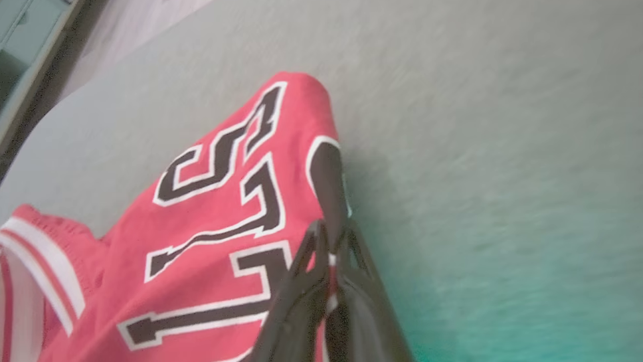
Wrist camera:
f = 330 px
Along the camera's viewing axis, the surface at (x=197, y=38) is 266 mm out.
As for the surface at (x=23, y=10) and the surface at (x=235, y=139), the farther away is the surface at (x=23, y=10).
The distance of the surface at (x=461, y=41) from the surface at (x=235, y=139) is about 99 mm.
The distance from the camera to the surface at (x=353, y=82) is 154 mm.
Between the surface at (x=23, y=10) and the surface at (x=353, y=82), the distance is 2380 mm.
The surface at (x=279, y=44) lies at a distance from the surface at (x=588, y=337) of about 194 mm.
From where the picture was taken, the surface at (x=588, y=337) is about 80 mm away.
